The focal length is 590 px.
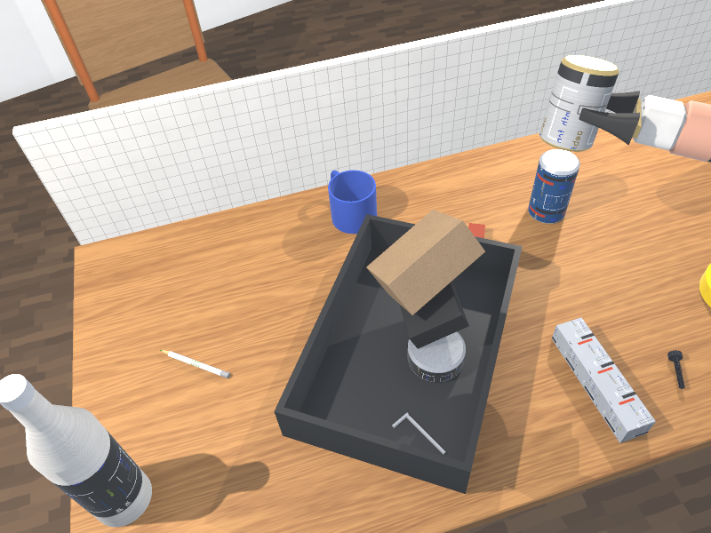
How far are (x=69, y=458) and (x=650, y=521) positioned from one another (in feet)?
4.434

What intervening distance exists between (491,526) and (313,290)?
0.837 meters

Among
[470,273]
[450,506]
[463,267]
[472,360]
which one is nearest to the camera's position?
[450,506]

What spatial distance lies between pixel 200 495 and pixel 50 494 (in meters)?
1.010

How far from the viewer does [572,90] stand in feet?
2.493

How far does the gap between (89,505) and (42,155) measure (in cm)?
60.7

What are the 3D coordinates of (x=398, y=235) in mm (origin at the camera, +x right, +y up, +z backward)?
(73, 52, -1000)

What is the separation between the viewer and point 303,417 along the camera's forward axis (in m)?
0.767

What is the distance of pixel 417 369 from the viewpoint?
861 mm

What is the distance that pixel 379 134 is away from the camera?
1.191 meters

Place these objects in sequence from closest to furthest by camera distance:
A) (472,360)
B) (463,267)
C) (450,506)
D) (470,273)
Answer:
(450,506)
(463,267)
(472,360)
(470,273)

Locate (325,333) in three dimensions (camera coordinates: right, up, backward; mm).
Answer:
(-45, -101, -890)

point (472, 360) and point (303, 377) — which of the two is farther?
point (472, 360)

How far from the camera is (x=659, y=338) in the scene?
0.898m

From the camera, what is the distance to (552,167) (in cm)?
97.9

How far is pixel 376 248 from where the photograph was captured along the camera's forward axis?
1.044 meters

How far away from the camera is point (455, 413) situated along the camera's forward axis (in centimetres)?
83.6

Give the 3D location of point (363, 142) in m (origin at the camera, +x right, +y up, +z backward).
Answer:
(0.017, 0.250, -1.194)

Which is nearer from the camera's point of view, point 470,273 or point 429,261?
point 429,261

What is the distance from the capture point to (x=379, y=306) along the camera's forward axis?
37.91 inches

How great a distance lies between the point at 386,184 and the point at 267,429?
53.7 cm

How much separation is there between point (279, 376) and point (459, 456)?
0.941ft

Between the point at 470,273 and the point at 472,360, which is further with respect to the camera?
the point at 470,273
